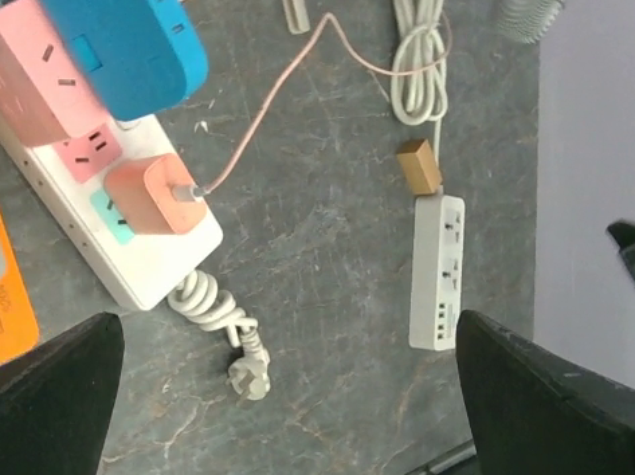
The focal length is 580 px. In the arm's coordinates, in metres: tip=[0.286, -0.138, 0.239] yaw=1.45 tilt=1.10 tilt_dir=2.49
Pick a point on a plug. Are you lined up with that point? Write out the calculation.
Plug: at (144, 183)
Going straight down, the gripper lands at: (9, 289)
Offset right in the picture ≈ 0.053 m
Offset up in the picture ≈ 0.054 m
Picture right, in the arm's axes = (cos(yaw), sin(yaw)) = (cos(1.45), sin(1.45)) = (0.121, 0.993)
Picture up, in the arm's axes = (-sin(yaw), cos(yaw)) = (-0.993, 0.121)
Move = offset right × picture right + offset up × picture up = 0.053 × (0.121, 0.993) + 0.054 × (-0.993, 0.121) = (-0.047, 0.059) m
Goal = tip + move = (0.286, -0.138) + (-0.047, 0.059) = (0.239, -0.079) m
Distance to move = √((-0.047)² + 0.059²) = 0.075 m
Lined up (within 0.02 m)? 0.075 ≥ 0.02, so no
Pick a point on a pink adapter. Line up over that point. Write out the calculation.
Pink adapter: at (14, 55)
Going straight down, the gripper lands at: (9, 289)
Offset right in the picture ≈ -0.017 m
Offset up in the picture ≈ 0.100 m
Picture right, in the arm's axes = (cos(yaw), sin(yaw)) = (cos(1.45), sin(1.45)) = (0.121, 0.993)
Picture up, in the arm's axes = (-sin(yaw), cos(yaw)) = (-0.993, 0.121)
Move = offset right × picture right + offset up × picture up = -0.017 × (0.121, 0.993) + 0.100 × (-0.993, 0.121) = (-0.101, -0.005) m
Goal = tip + move = (0.286, -0.138) + (-0.101, -0.005) = (0.185, -0.143) m
Distance to move = √((-0.101)² + (-0.005)²) = 0.101 m
Lined up to begin with (within 0.02 m)? 0.101 ≥ 0.02, so no
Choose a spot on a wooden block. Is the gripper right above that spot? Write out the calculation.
Wooden block: at (416, 156)
Going straight down, the gripper lands at: (9, 289)
Offset right in the picture ≈ 0.379 m
Offset up in the picture ≈ 0.108 m
Picture right, in the arm's axes = (cos(yaw), sin(yaw)) = (cos(1.45), sin(1.45)) = (0.121, 0.993)
Picture up, in the arm's axes = (-sin(yaw), cos(yaw)) = (-0.993, 0.121)
Move = offset right × picture right + offset up × picture up = 0.379 × (0.121, 0.993) + 0.108 × (-0.993, 0.121) = (-0.061, 0.389) m
Goal = tip + move = (0.286, -0.138) + (-0.061, 0.389) = (0.225, 0.251) m
Distance to move = √((-0.061)² + 0.389²) = 0.394 m
Lined up (within 0.02 m)? 0.394 ≥ 0.02, so no
